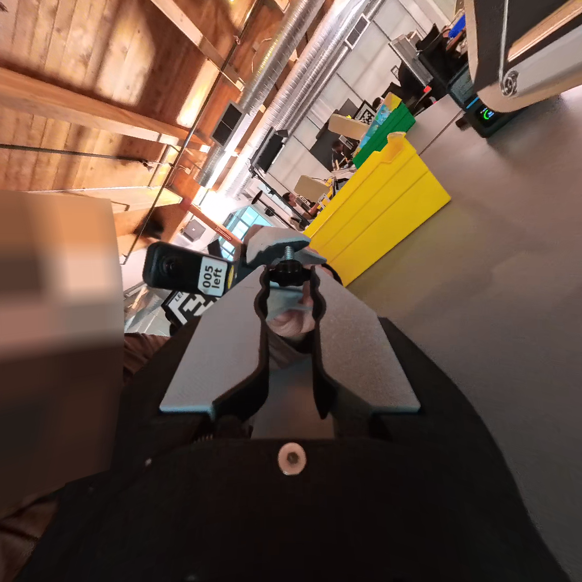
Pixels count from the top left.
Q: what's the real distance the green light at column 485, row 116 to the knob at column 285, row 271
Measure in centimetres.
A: 39.8 centimetres
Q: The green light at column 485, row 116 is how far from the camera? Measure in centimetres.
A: 32.8 centimetres
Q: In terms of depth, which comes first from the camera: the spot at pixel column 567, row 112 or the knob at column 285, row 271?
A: the knob at column 285, row 271
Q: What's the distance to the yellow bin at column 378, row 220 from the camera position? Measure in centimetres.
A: 33.9 centimetres
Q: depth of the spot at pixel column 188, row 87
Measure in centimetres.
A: 378.3 centimetres
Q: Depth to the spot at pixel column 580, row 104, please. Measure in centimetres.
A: 22.9 centimetres
